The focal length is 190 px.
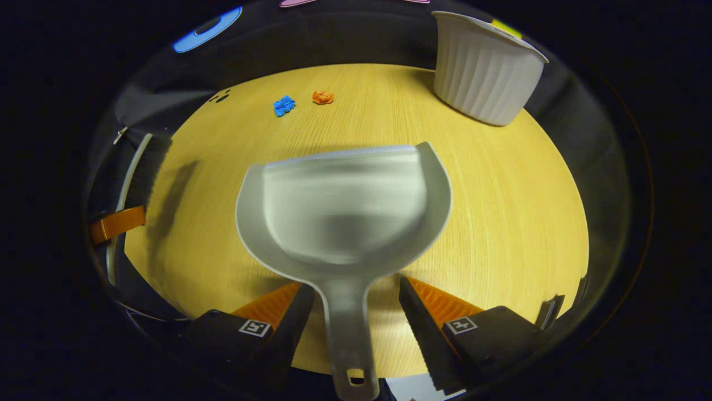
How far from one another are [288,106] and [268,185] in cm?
19.7

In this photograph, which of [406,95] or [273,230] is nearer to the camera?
[273,230]

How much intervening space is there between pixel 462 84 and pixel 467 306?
0.34 metres

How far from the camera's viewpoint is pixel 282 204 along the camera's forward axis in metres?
0.18

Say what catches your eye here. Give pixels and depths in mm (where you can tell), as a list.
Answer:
- desktop (501, 222): 160 mm
- blue scrap (283, 105): 271 mm
- dustpan (342, 211): 176 mm
- garbage bin (484, 69)
- orange scrap (322, 97): 272 mm

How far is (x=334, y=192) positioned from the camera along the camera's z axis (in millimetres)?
186

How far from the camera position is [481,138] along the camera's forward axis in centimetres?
22.7

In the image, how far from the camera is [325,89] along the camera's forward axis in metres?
0.32

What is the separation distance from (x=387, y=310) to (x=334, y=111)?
319 mm

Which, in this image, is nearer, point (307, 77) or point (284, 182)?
point (284, 182)

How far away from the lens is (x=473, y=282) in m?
0.13

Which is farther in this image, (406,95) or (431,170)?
(406,95)

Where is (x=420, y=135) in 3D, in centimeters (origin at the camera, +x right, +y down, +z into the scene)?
(9.2, -10.6, 23.3)

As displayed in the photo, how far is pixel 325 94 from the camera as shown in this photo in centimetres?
27.4

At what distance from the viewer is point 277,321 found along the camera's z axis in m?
0.08

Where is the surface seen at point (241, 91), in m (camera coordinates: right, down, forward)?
(-0.356, -0.387, 0.382)

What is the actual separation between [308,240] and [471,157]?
23.7cm

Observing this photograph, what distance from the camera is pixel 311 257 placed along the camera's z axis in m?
0.16
